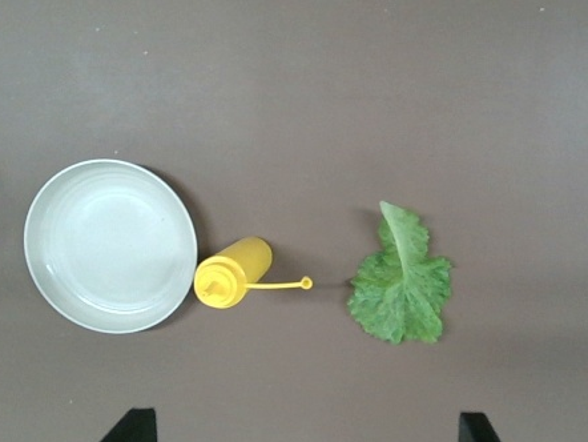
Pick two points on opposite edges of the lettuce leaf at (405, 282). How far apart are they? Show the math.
True size ≈ 13.6 cm
Endpoints: (384, 339), (426, 229)
Size in pixels = sqrt((426 - 384)^2 + (339 - 229)^2) = 118 px
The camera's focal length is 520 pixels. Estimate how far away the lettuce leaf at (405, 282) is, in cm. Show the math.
Depth = focal length * true size / size in pixels = 520 * 13.6 / 118 = 59.9 cm
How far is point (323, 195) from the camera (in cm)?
58.4
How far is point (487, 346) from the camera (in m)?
0.604
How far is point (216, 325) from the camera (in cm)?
61.0
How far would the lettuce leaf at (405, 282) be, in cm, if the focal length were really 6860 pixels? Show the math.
Depth = focal length * true size / size in pixels = 6860 * 13.6 / 118 = 790.6 cm
